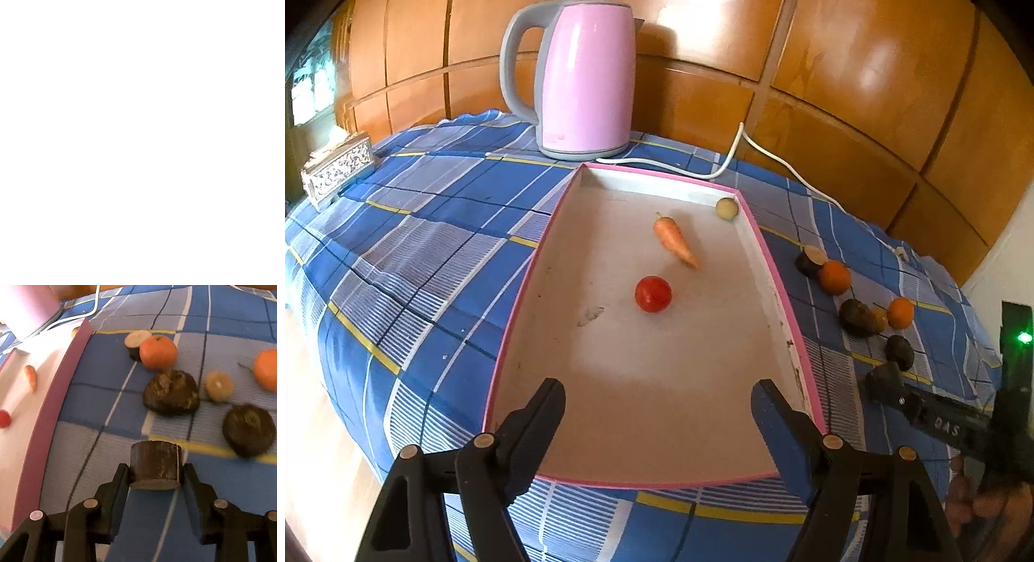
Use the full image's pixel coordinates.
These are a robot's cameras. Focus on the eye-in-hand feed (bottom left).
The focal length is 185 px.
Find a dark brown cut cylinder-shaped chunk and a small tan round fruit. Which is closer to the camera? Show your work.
Dark brown cut cylinder-shaped chunk: at (155, 465), depth ≈ 10.3 cm
Small tan round fruit: at (219, 386), depth ≈ 14.4 cm
Compare the depths: 10.3 < 14.4
Closer to the camera: dark brown cut cylinder-shaped chunk
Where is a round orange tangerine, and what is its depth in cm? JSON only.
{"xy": [158, 352], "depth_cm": 17.0}
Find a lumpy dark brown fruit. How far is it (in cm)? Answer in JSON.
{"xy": [171, 393], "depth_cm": 14.6}
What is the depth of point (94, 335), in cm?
25.7
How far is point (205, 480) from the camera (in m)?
0.125
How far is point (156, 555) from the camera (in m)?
0.100
